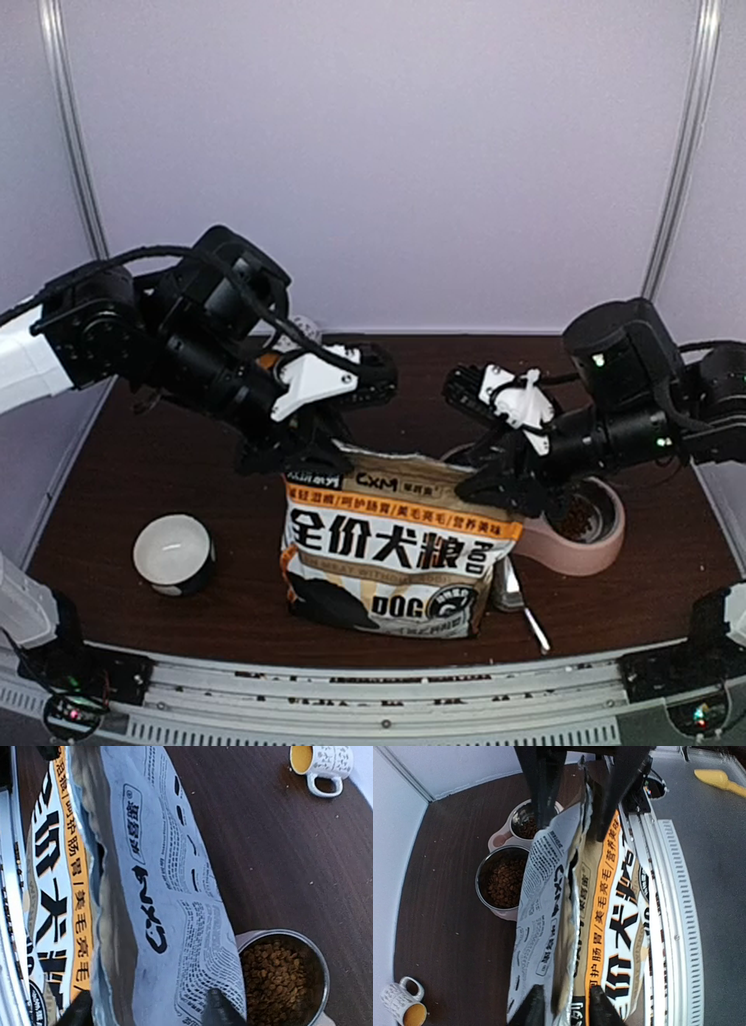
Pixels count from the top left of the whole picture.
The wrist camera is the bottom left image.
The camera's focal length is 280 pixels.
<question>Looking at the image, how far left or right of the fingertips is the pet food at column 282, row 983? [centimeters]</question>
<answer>right 15.6 centimeters</answer>
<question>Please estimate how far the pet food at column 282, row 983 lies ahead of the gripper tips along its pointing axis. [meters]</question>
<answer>roughly 0.127 meters</answer>
